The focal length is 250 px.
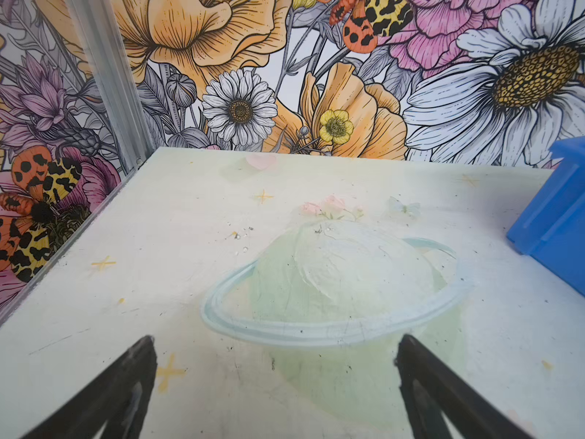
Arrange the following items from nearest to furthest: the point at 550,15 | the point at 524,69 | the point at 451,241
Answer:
the point at 451,241, the point at 550,15, the point at 524,69

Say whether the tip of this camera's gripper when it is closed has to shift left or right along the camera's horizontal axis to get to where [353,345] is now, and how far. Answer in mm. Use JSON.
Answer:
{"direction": "right", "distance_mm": 55}

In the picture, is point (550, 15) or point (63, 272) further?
point (550, 15)

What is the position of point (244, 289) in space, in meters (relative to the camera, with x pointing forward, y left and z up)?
(0.235, 0.047, -0.062)

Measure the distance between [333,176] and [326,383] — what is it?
273 millimetres

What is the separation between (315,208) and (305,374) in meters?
0.188

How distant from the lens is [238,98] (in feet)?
1.329

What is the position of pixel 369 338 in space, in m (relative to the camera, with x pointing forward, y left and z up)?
(0.212, -0.063, -0.092)

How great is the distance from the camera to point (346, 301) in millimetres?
235

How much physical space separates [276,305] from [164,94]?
381mm

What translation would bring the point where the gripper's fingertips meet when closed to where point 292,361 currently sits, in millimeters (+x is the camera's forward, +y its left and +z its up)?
(98, -5, -54)

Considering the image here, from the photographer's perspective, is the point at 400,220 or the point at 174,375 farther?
the point at 400,220

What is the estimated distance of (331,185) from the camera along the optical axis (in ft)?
1.219

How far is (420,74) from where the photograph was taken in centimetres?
37.9

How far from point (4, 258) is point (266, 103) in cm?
38.0

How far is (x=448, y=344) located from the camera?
0.702 feet

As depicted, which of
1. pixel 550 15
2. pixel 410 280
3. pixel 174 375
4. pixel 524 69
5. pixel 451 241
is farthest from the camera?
pixel 524 69

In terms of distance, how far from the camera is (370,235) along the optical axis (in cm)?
30.0

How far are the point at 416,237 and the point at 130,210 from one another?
13.99 inches

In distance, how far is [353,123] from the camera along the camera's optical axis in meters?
0.425

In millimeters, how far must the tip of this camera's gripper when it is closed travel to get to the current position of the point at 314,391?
111

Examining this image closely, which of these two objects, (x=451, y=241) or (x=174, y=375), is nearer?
(x=174, y=375)

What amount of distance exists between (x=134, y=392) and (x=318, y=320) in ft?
0.528

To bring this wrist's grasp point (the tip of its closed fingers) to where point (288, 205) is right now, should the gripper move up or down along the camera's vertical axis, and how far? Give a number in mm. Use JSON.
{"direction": "up", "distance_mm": 67}

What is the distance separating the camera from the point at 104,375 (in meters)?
0.070

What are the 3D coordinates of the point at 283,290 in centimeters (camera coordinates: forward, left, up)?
(23.8, 1.0, -6.3)

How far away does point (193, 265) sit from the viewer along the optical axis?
25.0 centimetres
